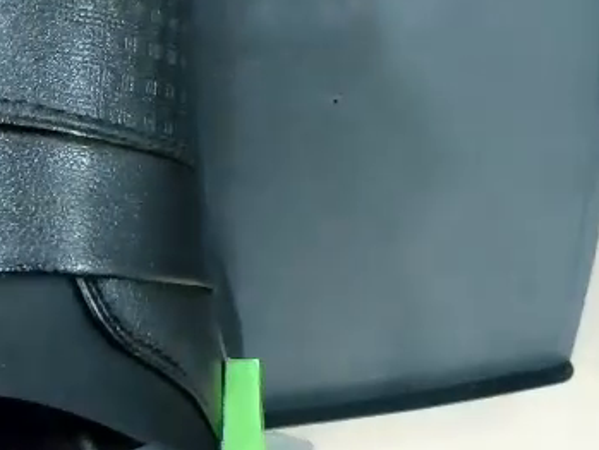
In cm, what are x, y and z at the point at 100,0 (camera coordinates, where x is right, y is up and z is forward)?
(-3.2, 3.7, 9.4)

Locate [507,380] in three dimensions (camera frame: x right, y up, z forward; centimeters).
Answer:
(9.0, -6.5, 25.3)

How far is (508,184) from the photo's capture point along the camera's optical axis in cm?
21.2

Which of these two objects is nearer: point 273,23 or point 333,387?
point 273,23

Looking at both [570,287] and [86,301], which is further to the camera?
[570,287]

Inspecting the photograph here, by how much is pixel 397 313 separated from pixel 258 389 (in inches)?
3.95

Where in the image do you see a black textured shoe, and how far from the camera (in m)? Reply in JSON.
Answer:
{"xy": [23, 66], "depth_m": 0.088}

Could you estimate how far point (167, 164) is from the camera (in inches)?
4.16

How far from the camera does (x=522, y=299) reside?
23.6cm

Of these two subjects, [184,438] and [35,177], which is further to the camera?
[184,438]

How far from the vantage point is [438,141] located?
20.1 cm

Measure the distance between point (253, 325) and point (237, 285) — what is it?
0.02 meters

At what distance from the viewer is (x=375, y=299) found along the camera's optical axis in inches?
8.84

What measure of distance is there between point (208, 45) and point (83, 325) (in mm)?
107

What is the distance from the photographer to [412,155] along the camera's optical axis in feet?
0.66

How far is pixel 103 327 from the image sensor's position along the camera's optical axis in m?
0.10

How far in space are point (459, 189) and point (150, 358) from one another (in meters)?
0.14

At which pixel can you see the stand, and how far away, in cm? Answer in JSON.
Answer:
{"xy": [416, 150], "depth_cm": 20.1}

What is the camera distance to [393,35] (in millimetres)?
183
